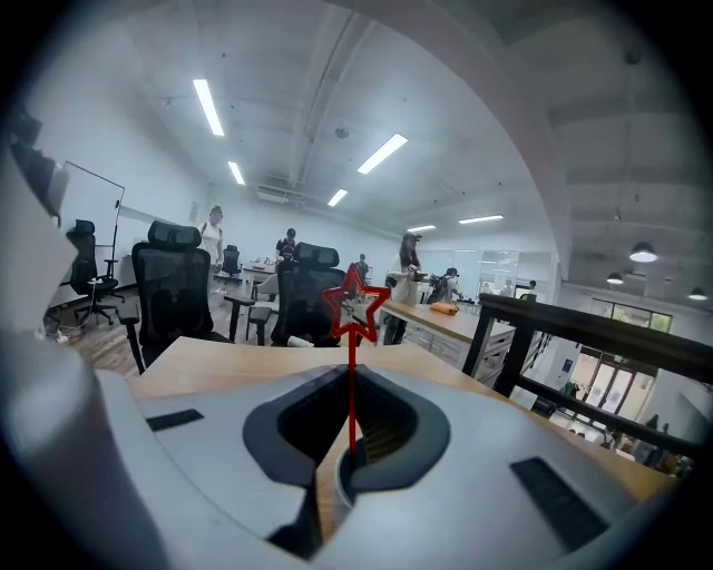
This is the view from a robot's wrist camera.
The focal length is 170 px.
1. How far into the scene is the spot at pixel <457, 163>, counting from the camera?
9.7 ft
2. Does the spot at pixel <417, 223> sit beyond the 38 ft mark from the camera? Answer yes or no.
no
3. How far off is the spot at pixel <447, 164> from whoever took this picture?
10.2 ft
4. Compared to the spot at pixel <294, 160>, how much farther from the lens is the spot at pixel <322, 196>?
5.3 ft
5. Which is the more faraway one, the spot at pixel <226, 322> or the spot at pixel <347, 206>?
the spot at pixel <347, 206>
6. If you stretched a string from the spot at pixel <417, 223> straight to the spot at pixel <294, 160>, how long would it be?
18.0 ft
